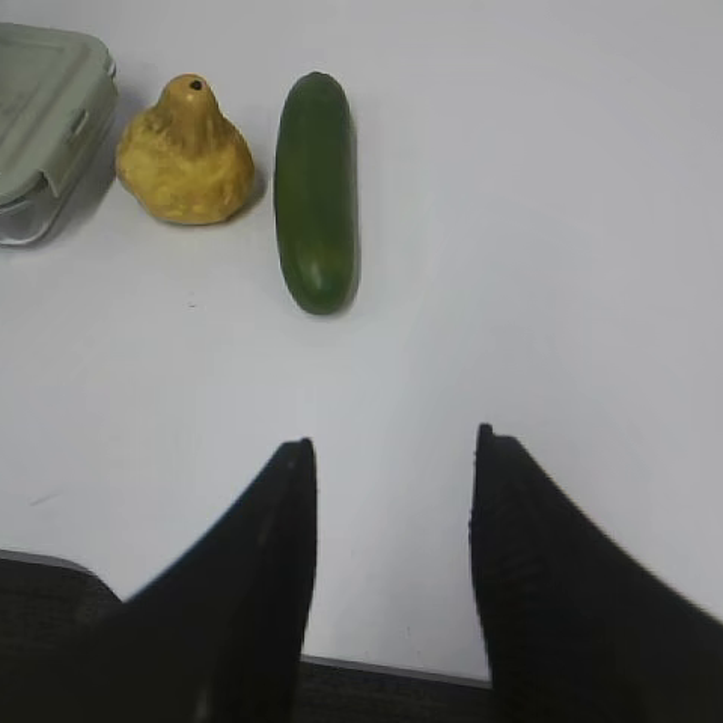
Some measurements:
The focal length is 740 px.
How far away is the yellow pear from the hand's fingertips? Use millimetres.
About 313 millimeters
